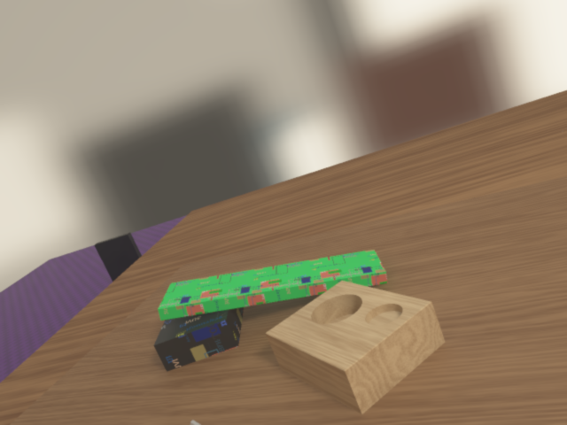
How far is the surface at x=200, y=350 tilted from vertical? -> 0 deg
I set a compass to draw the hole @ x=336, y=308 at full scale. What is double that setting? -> 3.8 cm
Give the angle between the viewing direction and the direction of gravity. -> 75 deg
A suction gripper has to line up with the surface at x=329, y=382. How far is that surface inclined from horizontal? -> 90 deg
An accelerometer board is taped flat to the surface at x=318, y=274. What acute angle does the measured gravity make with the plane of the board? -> 79 deg
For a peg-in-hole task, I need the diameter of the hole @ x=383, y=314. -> 2.5 cm
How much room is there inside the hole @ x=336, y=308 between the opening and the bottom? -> 1.7 cm
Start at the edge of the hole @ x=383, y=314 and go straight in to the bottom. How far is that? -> 0.6 cm
